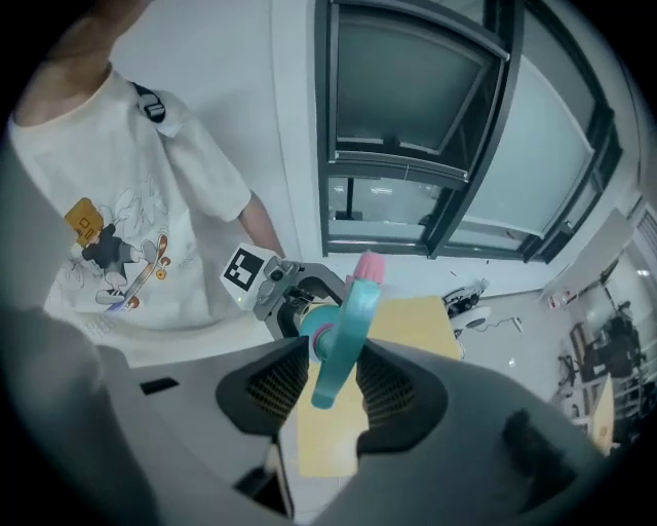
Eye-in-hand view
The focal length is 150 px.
Along the optical axis, the point at (420, 275) is offset behind the point at (244, 140) by 28.6 inches.
Seen from the camera, the point at (271, 311) lies at a depth of 8.5 inches.
The point at (303, 207) appears at a camera distance of 25.1 inches.
The point at (357, 150) is at a depth of 27.7 inches.
